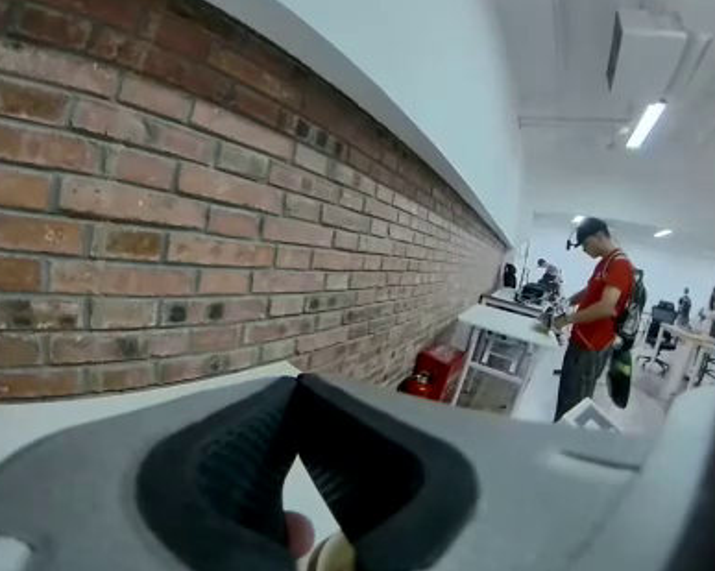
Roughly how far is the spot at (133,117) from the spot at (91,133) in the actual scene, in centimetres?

around 6.8 cm

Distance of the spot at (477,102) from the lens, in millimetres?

around 1133 mm

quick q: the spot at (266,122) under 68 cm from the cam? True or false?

true

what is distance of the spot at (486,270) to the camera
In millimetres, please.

around 3179 mm

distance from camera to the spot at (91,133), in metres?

around 0.232 m

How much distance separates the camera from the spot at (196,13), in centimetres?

around 27.6 cm

